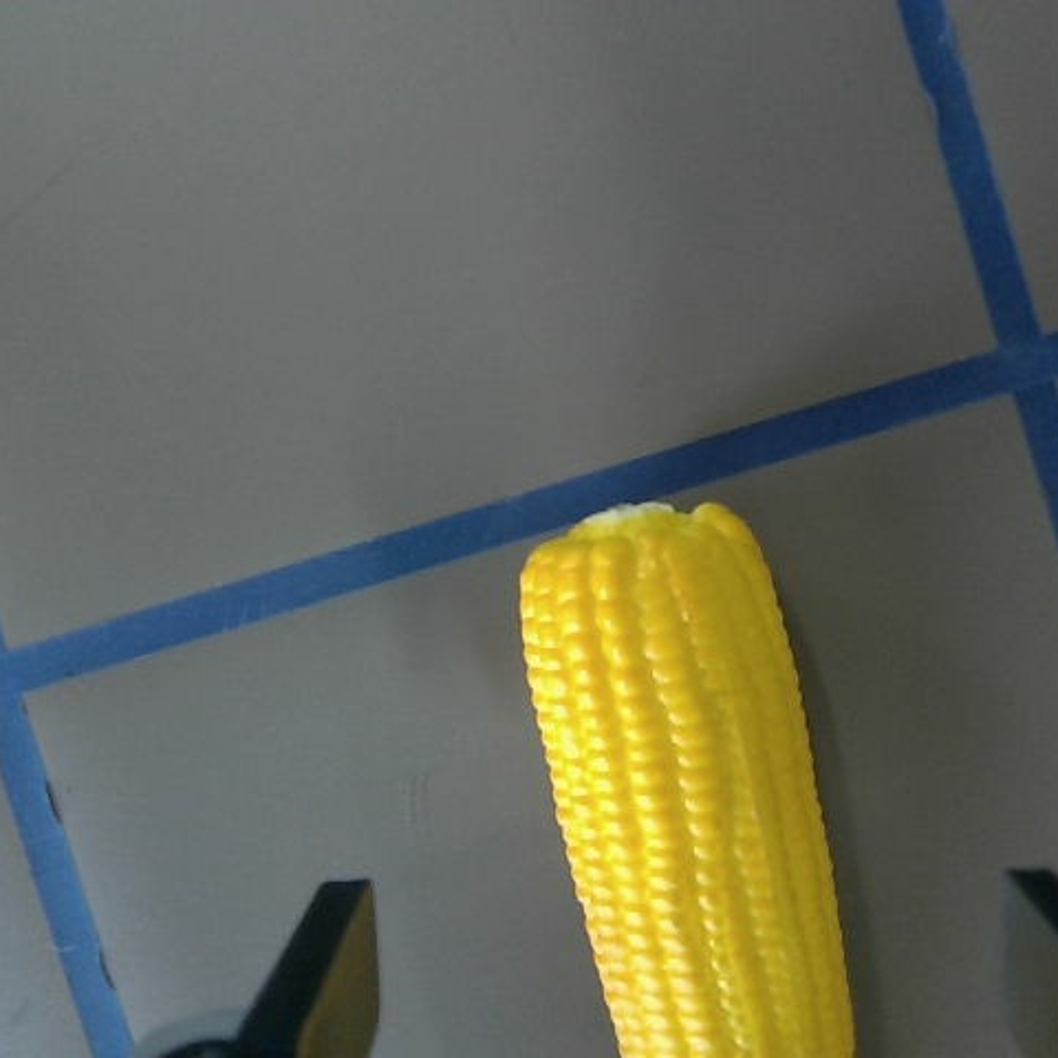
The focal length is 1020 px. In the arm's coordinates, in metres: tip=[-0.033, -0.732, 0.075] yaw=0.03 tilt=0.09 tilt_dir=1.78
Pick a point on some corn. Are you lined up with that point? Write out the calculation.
Corn: pixel (691, 774)
Spot straight below the gripper: (669, 845)
Offset right in the picture ≈ 0.003 m
Offset up in the picture ≈ 0.013 m
Picture right, in the arm's axes = (cos(yaw), sin(yaw)) = (cos(0.03), sin(0.03)) = (1.000, 0.030)
Picture up, in the arm's axes = (-sin(yaw), cos(yaw)) = (-0.030, 1.000)
Move = offset right × picture right + offset up × picture up = 0.003 × (1.000, 0.030) + 0.013 × (-0.030, 1.000) = (0.003, 0.013) m
Goal = tip + move = (-0.033, -0.732) + (0.003, 0.013) = (-0.030, -0.719) m
Length of the move = √(0.003² + 0.013²) = 0.013 m
Lined up (within 0.02 m)? 0.013 < 0.02, so yes
